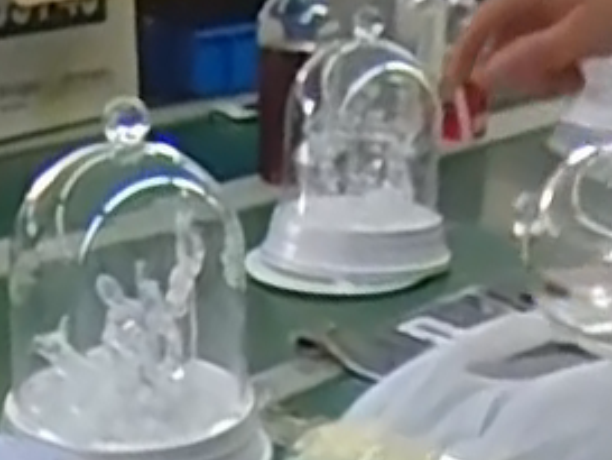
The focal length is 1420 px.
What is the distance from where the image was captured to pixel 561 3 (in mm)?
766

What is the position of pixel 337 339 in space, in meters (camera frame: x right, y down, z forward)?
(0.021, 0.073, 0.936)

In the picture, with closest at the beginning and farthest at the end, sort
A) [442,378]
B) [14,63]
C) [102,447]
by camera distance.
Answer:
1. [102,447]
2. [442,378]
3. [14,63]

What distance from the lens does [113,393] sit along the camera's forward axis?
2.426 feet

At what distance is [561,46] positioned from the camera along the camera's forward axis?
2.415 ft

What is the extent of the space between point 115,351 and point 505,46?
0.26 m

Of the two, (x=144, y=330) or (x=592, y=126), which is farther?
(x=592, y=126)

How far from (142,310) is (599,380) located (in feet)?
0.87

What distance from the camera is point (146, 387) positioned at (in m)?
0.72

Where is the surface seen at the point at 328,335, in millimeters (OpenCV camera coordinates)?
(15, 70, 938)

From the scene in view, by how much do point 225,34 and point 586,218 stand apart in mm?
967

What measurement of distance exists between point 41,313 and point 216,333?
0.362ft

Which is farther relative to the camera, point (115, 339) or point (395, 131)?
point (395, 131)

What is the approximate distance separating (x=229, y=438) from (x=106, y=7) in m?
0.91

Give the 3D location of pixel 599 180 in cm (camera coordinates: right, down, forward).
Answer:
(16.8, -2.8, 81.6)

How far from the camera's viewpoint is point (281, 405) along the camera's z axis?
85.4cm

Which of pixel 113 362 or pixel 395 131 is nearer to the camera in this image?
pixel 113 362

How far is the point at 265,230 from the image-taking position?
3.854ft

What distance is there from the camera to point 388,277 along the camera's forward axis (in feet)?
3.58

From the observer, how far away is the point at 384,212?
1.11 meters

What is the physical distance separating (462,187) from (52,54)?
18.26 inches

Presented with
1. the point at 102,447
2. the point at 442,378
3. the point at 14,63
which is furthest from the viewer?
the point at 14,63

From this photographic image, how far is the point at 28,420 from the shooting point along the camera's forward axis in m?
0.75
